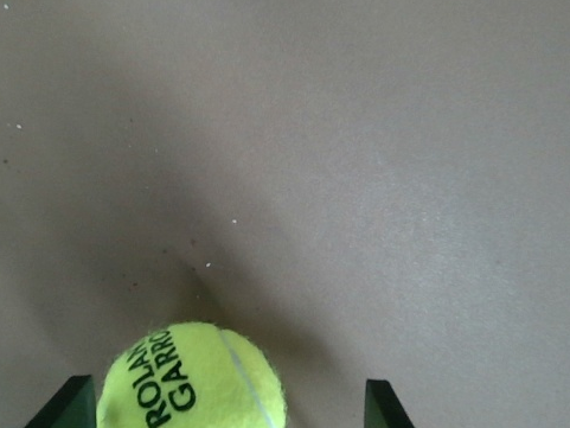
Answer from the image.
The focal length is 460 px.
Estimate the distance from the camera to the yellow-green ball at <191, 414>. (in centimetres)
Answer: 13.6
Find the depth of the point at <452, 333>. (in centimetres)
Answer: 19.8
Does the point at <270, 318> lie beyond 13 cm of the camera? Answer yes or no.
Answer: yes
